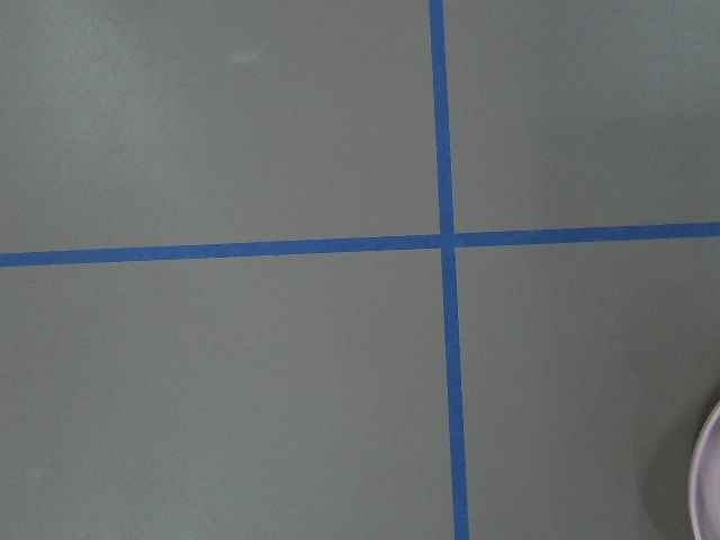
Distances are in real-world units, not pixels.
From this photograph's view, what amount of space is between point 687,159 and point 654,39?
0.089 metres

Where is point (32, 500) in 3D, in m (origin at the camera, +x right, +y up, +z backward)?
(-0.240, -0.167, -0.380)

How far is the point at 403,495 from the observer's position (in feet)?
1.196

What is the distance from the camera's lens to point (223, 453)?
1.223ft

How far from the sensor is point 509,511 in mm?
360

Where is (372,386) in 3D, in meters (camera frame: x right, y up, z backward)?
(0.009, -0.081, -0.369)

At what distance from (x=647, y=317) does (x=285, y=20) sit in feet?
1.098

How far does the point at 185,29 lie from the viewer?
38.8cm

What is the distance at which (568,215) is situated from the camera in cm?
36.7

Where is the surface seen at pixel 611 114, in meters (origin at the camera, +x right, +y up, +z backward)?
(0.178, 0.112, -0.369)

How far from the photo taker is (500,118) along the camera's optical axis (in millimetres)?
373

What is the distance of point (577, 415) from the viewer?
360 millimetres

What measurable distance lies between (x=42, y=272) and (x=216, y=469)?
0.194m

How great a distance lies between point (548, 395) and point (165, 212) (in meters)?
0.303

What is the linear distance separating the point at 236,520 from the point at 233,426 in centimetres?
6.6

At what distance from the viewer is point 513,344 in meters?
0.365

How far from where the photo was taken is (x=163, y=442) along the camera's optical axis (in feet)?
1.232

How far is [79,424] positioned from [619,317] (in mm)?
393
